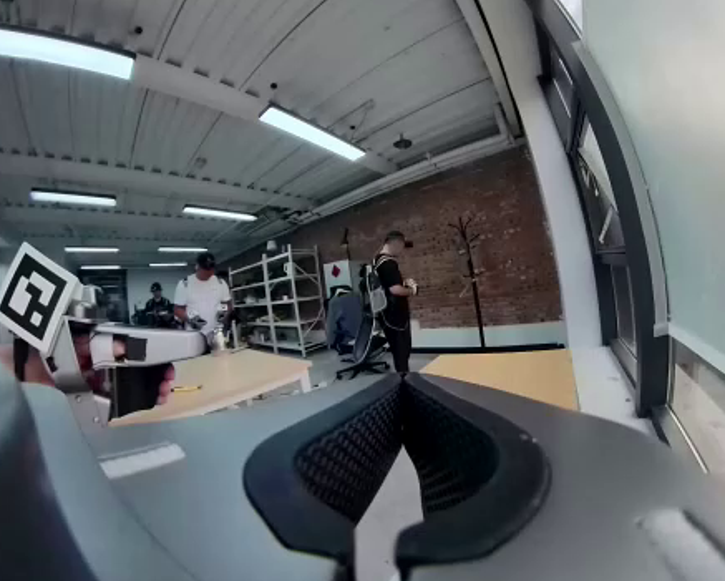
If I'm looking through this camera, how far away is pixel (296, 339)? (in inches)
205.5 inches.
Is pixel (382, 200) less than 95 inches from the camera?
No.
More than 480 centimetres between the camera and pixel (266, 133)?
No.
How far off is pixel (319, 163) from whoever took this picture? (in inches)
129.9 inches.
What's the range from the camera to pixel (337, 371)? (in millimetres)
3177 millimetres.
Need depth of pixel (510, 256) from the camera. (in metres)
2.674 metres.
